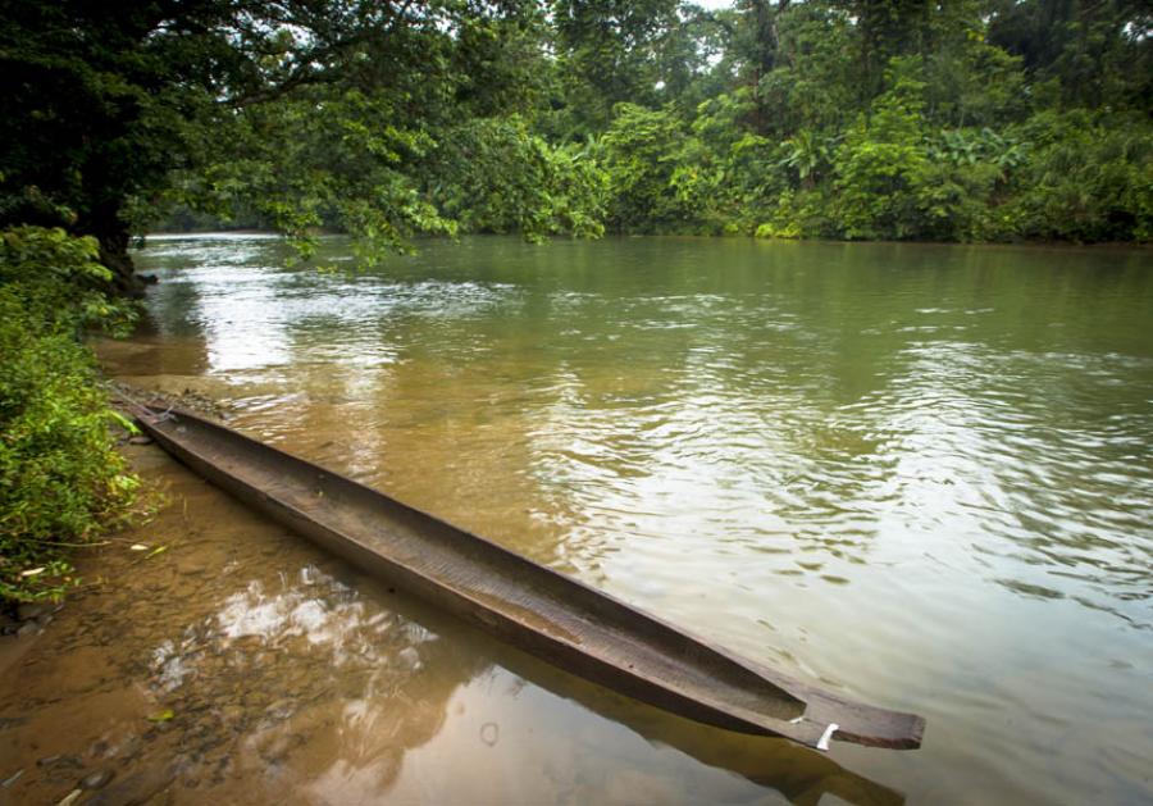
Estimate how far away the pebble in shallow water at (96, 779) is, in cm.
249.0
